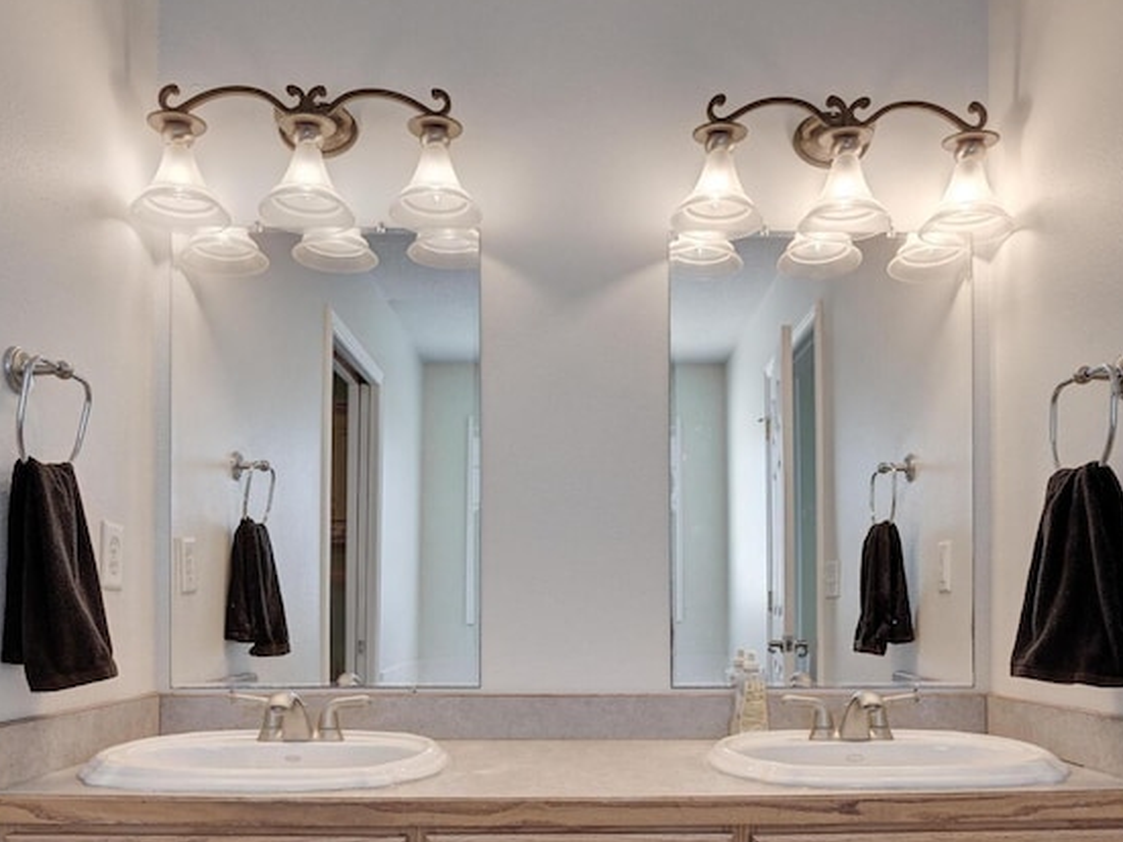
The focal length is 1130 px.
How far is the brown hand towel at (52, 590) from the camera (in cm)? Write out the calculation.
Opposite edges: (20, 459), (64, 691)
True size: about 34.8 cm
Size in the image = sqrt((64 - 20)^2 + (691 - 459)^2) = 236 px
Depth = focal length * true size / size in the image = 1130 * 34.8 / 236 = 166.6 cm
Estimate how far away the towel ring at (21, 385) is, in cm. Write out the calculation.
Opposite edges: (23, 349), (23, 460)
True size: about 16.8 cm
Size in the image = 460 - 349 = 111 px
Depth = focal length * true size / size in the image = 1130 * 16.8 / 111 = 171.0 cm
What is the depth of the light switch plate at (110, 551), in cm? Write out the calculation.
Opposite edges: (111, 522), (111, 592)
True size: about 12.6 cm
Size in the image = 592 - 522 = 70 px
Depth = focal length * true size / size in the image = 1130 * 12.6 / 70 = 203.4 cm
